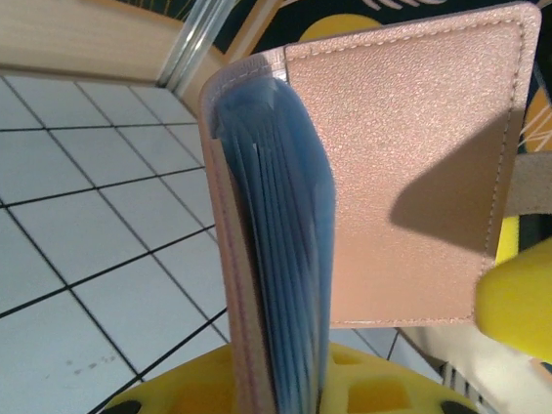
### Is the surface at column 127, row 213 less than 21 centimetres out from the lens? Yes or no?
no

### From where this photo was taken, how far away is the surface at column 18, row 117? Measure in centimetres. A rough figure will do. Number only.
44

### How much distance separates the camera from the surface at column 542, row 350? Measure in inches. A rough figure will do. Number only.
3

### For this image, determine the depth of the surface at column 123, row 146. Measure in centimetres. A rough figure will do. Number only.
52

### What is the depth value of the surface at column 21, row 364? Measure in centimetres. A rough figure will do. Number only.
27

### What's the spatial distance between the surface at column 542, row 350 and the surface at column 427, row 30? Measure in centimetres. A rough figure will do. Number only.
8

